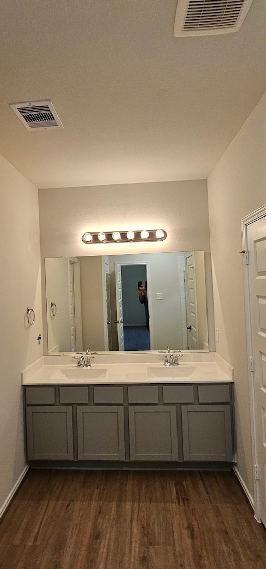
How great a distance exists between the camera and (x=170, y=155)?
9.47 feet

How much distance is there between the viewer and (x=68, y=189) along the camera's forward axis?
3689 mm

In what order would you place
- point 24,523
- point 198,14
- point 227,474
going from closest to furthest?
1. point 198,14
2. point 24,523
3. point 227,474

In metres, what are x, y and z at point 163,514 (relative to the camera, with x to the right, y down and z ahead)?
(0.21, 1.59, 2.53)

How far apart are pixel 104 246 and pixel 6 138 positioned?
5.17 ft

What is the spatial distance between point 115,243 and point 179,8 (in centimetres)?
252

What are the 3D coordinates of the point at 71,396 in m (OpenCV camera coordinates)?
(-0.53, 0.97, 3.11)

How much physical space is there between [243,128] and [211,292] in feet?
5.56

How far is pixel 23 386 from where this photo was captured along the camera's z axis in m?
3.11

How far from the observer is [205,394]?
3.02 metres

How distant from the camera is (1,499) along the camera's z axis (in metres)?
2.57

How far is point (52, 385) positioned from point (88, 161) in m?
1.93

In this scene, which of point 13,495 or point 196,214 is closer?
point 13,495

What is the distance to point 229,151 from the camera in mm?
2721

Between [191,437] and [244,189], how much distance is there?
6.65 ft

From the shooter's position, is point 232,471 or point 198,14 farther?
point 232,471

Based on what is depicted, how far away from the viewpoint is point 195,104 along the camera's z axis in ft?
6.80

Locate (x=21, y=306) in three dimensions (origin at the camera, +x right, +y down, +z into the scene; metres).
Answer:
(-0.96, 0.19, 3.07)

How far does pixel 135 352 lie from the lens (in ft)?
12.1

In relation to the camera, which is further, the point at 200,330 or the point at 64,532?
the point at 200,330

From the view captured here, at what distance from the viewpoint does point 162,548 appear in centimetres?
222

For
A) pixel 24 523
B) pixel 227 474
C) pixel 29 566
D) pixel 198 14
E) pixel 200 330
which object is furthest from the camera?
pixel 200 330

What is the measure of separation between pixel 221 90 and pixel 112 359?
8.57 feet
